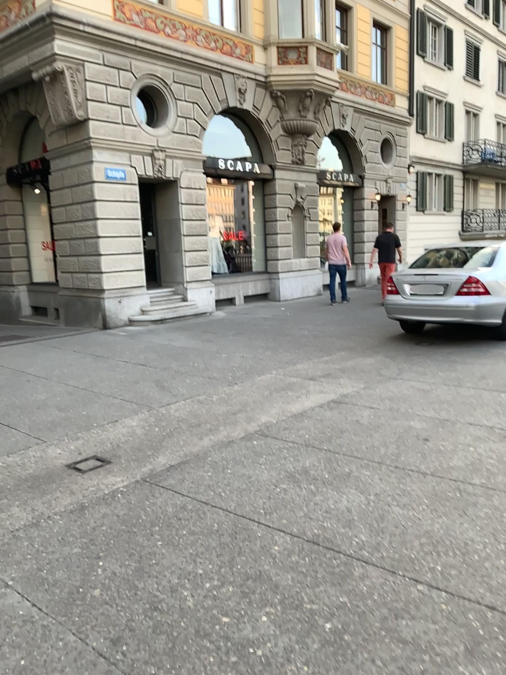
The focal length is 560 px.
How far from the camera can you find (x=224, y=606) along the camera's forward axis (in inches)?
91.9

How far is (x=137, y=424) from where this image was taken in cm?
494

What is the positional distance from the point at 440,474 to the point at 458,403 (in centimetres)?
161

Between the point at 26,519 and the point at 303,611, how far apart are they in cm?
179

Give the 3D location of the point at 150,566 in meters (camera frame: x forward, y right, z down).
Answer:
(2.67, -0.49, 1.10)

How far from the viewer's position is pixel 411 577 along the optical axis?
2.46 meters

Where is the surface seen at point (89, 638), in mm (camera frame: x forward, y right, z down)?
(2199, -643, 1182)

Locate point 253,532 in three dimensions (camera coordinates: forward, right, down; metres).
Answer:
(2.94, -0.01, 1.03)

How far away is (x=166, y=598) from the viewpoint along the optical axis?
2.41m

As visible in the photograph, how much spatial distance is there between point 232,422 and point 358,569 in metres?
2.42

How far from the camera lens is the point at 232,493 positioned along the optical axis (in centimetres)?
344

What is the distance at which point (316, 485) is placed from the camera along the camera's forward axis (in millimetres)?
3488

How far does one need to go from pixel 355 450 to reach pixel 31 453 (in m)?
2.46

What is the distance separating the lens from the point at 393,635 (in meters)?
2.12

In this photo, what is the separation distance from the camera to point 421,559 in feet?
8.54

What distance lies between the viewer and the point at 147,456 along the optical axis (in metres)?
4.16
